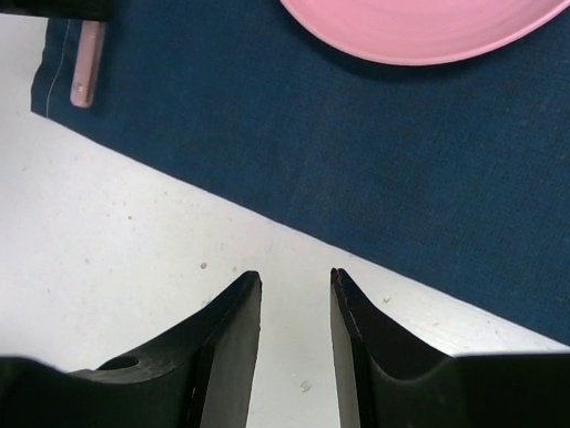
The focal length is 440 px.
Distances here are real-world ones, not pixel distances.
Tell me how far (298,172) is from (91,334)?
0.731 ft

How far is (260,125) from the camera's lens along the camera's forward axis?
28.3 cm

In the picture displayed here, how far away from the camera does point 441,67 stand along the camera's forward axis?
23.9 cm

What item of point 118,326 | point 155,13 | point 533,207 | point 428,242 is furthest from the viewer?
point 118,326

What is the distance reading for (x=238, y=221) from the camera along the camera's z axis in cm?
29.8

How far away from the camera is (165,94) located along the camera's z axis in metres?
0.307

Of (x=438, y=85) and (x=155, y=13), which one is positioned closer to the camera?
(x=438, y=85)

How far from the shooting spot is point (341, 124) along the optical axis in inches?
10.36

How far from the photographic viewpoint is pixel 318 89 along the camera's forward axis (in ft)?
0.873

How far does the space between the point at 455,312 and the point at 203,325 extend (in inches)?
7.75

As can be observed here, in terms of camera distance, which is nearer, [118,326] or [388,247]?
[388,247]

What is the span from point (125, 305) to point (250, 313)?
0.822 feet

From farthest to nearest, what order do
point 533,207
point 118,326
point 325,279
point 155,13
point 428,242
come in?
1. point 118,326
2. point 155,13
3. point 325,279
4. point 428,242
5. point 533,207

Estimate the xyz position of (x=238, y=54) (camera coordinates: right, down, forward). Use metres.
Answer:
(-0.029, -0.102, 0.284)

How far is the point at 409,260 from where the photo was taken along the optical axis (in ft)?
0.836

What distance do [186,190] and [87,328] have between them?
0.497 ft

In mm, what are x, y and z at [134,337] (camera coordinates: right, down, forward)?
(-116, 96, 343)

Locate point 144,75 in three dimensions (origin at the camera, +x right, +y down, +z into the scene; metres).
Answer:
(-0.098, -0.096, 0.312)

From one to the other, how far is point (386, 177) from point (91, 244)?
0.235 meters

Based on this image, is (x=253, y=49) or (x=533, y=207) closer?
(x=533, y=207)

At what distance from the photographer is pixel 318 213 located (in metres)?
0.273

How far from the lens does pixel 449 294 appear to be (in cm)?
24.8
